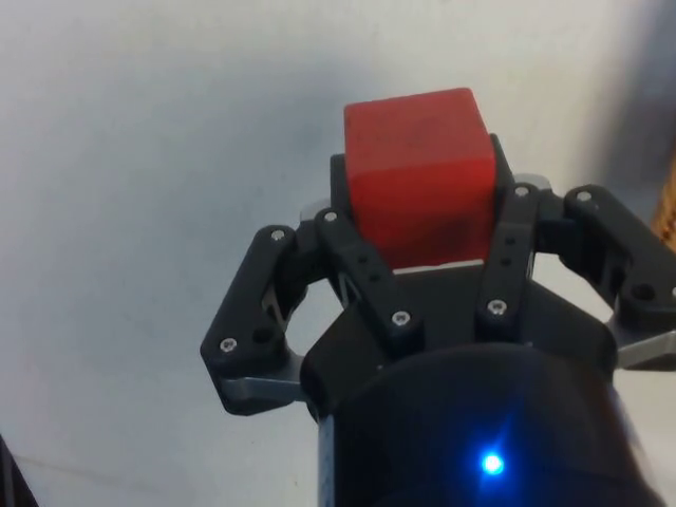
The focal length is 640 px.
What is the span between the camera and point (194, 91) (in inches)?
13.73

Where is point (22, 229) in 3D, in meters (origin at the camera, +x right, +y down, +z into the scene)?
(-0.199, -0.022, 0.407)

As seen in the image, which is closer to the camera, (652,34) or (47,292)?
(652,34)

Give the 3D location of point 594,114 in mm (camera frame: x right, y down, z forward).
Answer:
(141, -83, 359)

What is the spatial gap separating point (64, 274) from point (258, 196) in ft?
0.48

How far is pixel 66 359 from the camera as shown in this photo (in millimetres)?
482

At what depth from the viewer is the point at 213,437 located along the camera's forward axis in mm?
545

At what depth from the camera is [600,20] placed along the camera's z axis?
0.33m

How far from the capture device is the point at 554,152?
0.37 m

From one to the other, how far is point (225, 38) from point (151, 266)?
16.4 cm

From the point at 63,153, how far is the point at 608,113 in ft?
1.01

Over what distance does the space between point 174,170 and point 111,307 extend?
0.13 meters

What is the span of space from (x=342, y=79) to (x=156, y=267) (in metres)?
0.18

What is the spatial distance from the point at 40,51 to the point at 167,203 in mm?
106

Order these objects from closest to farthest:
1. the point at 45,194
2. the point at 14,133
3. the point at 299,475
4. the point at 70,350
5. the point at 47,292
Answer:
the point at 14,133 < the point at 45,194 < the point at 47,292 < the point at 70,350 < the point at 299,475

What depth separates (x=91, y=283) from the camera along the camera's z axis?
435 mm

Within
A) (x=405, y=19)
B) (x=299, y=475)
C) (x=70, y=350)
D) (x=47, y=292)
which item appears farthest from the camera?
(x=299, y=475)

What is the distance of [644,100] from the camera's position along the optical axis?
35.4 cm

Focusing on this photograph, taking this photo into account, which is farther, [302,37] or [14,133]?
[14,133]

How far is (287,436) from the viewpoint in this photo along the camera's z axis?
1.786 ft

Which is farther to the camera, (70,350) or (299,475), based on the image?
(299,475)

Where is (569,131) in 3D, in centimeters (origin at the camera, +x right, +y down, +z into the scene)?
(13.0, -7.5, 36.5)

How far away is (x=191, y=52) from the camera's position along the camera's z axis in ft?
1.10
